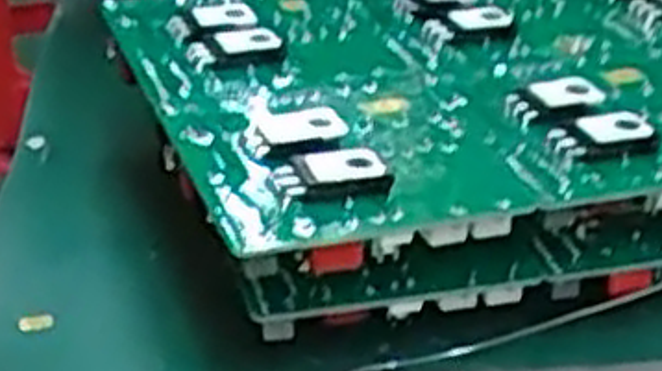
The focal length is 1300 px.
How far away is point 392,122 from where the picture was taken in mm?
340

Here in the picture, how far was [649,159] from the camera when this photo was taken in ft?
1.053

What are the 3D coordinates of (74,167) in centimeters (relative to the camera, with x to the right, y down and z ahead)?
(-8.2, -0.6, 42.7)

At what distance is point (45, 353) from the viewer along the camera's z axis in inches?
13.10

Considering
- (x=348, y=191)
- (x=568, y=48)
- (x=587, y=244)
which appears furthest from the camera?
(x=568, y=48)

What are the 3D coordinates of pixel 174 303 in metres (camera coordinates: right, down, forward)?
(-0.042, 0.032, 0.351)

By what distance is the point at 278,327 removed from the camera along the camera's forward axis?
1.003 ft

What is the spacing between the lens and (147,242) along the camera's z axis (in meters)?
0.381

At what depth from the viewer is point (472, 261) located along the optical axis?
31.4 centimetres

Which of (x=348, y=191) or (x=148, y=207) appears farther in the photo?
(x=148, y=207)

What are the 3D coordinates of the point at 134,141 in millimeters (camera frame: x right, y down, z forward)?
(-65, -14, 438)

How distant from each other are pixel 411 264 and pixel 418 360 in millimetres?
26

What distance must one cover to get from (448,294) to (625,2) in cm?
15.7

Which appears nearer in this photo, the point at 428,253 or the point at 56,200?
the point at 428,253

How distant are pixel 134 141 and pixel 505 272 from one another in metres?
0.166

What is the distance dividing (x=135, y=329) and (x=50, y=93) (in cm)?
16.2

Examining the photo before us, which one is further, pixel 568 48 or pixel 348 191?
pixel 568 48

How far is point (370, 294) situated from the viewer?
0.315 metres

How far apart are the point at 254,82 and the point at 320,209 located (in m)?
0.076

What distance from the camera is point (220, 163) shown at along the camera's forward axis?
1.083 ft

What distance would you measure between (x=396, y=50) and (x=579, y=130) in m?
0.077

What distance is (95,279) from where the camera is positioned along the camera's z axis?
1.195 ft

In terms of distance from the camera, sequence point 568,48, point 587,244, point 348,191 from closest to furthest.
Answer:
point 348,191 → point 587,244 → point 568,48
